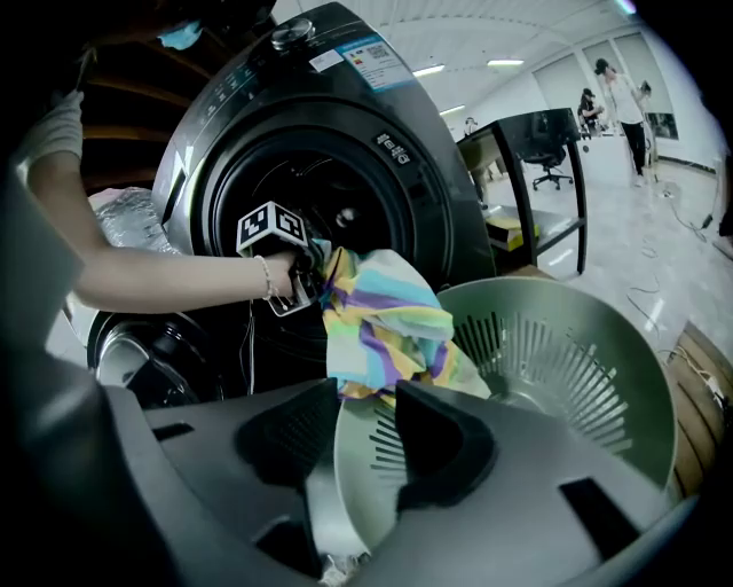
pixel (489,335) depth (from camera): 274 mm
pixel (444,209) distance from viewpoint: 224 mm
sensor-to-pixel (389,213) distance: 242 mm
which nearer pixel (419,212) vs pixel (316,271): Pixel (419,212)
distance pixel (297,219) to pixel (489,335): 387 mm
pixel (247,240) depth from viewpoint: 200 mm
